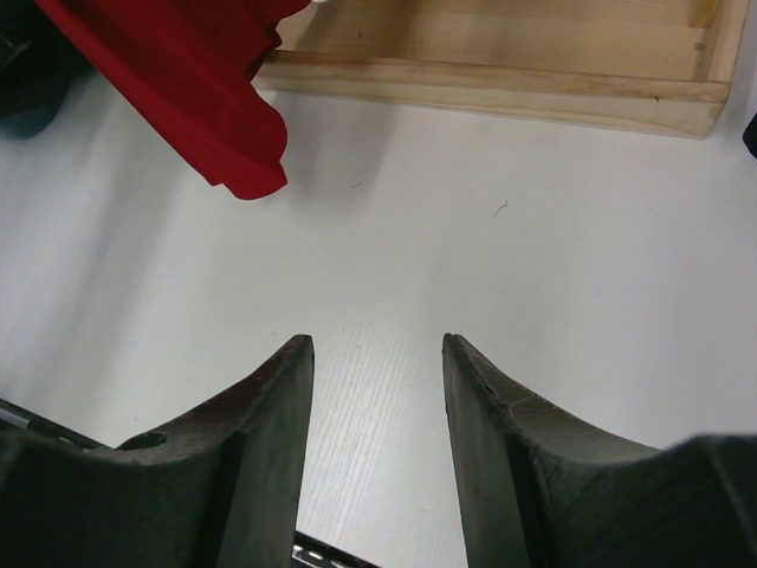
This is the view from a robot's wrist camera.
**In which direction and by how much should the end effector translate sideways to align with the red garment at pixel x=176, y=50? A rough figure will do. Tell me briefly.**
13 centimetres left, roughly.

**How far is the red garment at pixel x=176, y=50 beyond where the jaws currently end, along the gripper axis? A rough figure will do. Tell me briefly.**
About 25 centimetres.

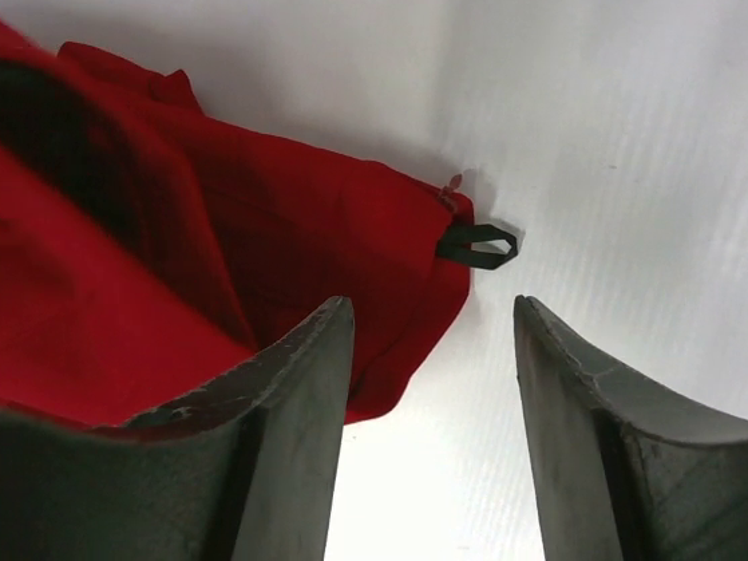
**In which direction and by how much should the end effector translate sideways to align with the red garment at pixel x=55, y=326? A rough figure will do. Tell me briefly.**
12 centimetres left, roughly.

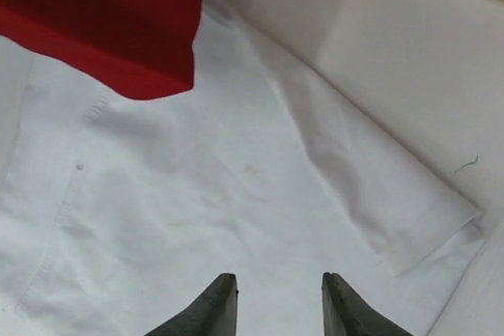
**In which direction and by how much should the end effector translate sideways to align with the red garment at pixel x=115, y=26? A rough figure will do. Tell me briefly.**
7 centimetres left, roughly.

